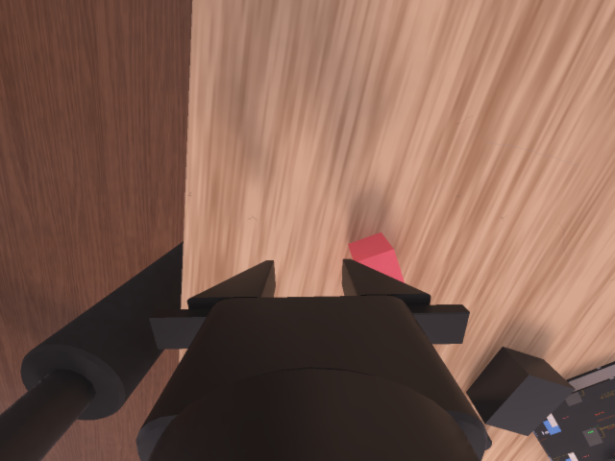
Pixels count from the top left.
In terms of distance from the camera, does the block located at [377, 255] exceed the spot at [233, 241]? (Y/N) -> N
Where along the depth axis is the spot at [31, 285], counting from the camera in centimetres? -> 114.7 cm
How much distance separates the camera from the spot at [117, 19] in centimetres? -> 78.5 cm
Distance, the block located at [377, 255] to the spot at [31, 285] in centimetres? -> 170.6 cm
Is the spot at [320, 176] more than 7.7 cm from where the picture was taken? (Y/N) -> Y
How far does the spot at [155, 232] lie from the point of view of this shot in centimetres? -> 103.3 cm
Report the depth value at the spot at [34, 329]. [centimetres] -> 123.8 cm
Can you tell if the spot at [588, 252] is more than 8 cm away from the camera? (Y/N) -> Y
